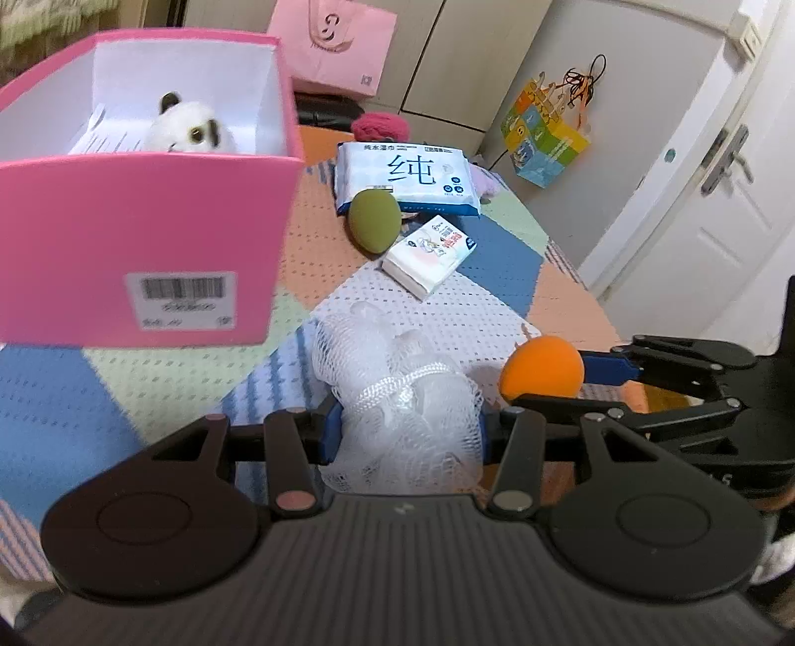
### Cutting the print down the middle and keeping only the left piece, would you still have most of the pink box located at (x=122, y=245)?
yes

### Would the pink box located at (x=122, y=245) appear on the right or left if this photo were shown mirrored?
right

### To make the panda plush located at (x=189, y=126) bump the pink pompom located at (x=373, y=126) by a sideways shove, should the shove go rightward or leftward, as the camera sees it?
rightward

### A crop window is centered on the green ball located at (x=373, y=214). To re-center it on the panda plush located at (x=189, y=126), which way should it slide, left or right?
left

